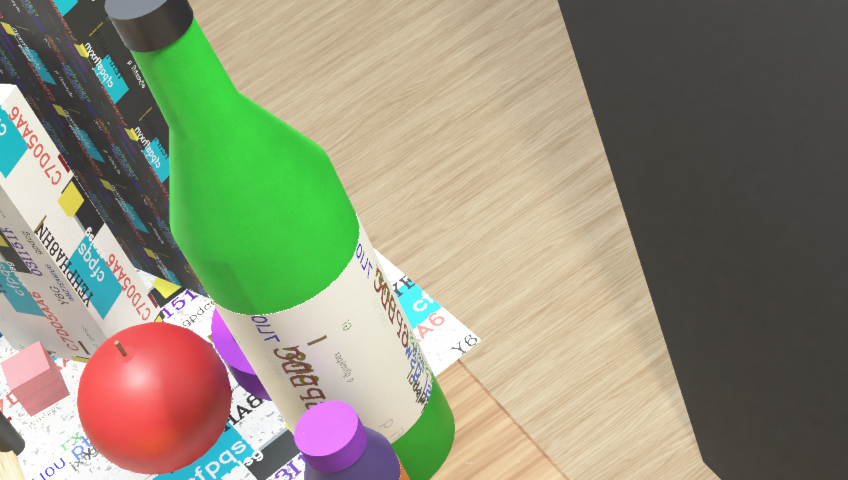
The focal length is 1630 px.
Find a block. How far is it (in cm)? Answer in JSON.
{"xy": [34, 379], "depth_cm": 91.3}
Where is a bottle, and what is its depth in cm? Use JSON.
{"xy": [282, 246], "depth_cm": 68.4}
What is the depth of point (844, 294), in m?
1.22
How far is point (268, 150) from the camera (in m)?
0.68
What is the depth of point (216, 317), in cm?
90.2
